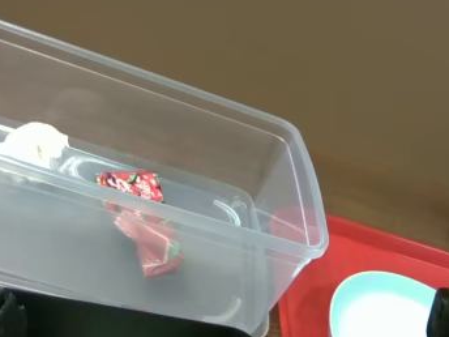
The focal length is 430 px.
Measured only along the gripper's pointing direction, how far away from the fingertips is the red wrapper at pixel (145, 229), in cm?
12.6
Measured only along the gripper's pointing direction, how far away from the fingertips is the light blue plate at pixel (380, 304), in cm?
21.0
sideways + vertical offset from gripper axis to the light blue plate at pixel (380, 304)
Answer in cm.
right 13.7, down 20.8
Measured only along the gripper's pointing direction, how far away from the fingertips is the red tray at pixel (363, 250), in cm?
28.9
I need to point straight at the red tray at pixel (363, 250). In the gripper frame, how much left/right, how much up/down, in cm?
right 14.5, down 20.9
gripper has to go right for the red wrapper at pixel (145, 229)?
no
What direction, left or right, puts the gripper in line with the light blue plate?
right
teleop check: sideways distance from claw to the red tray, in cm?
right 14.5
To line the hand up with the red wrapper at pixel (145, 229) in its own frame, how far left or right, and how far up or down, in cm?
left 4.5, down 6.7
